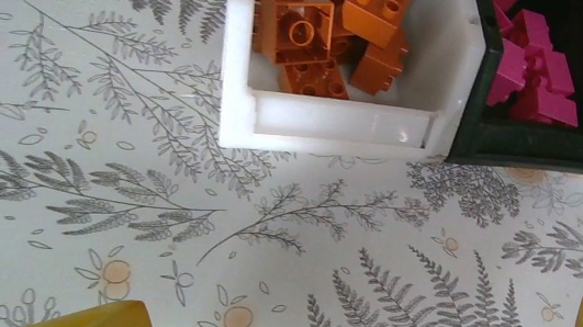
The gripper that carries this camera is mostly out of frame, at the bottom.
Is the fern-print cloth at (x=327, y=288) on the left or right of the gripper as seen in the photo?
Left.
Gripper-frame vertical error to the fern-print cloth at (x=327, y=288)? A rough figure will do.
Down: 0.08 metres.
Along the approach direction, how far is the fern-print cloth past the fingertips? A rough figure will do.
0.10 metres.
